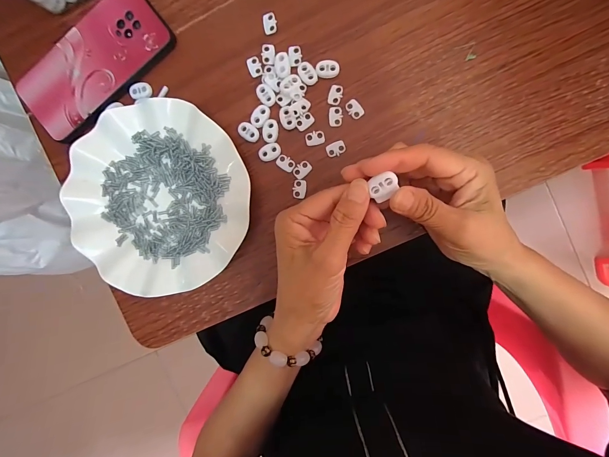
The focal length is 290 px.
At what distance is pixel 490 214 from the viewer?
8.07 inches

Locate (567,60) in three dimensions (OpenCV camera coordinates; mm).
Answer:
(244, -155, 273)

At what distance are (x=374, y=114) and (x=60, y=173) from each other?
34.2 centimetres

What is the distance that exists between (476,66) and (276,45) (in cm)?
19.4

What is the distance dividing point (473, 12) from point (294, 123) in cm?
19.5

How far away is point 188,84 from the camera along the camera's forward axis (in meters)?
0.304

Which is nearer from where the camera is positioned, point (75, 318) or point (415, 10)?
point (415, 10)

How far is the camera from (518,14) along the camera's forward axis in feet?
0.898

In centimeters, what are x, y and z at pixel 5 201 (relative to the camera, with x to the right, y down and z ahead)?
(-48.1, -4.3, 47.4)

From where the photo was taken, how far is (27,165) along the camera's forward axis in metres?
0.508

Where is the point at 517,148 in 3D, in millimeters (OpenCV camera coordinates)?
(205, -77, 284)

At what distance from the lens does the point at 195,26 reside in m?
0.300

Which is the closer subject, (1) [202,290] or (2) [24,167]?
(1) [202,290]

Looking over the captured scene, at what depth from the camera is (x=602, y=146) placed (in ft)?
0.896

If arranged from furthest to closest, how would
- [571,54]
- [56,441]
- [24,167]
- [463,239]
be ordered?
[56,441] → [24,167] → [571,54] → [463,239]

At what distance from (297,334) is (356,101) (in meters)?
0.222

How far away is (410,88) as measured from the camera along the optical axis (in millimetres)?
285

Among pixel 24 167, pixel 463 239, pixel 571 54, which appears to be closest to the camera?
pixel 463 239

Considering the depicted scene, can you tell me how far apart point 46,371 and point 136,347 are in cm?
37.0

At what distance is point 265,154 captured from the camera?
0.296m

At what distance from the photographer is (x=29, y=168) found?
509 millimetres

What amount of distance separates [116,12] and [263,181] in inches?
8.58

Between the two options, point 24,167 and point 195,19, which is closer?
point 195,19
